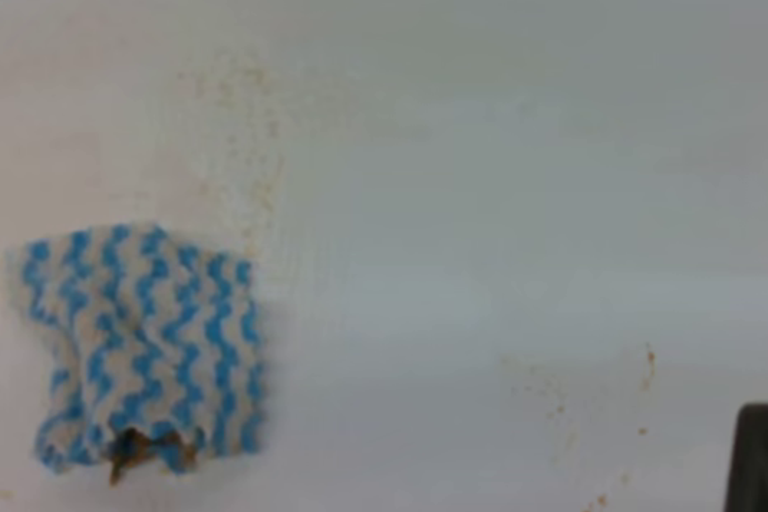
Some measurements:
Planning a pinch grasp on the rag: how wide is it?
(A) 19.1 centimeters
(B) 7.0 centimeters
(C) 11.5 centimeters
B
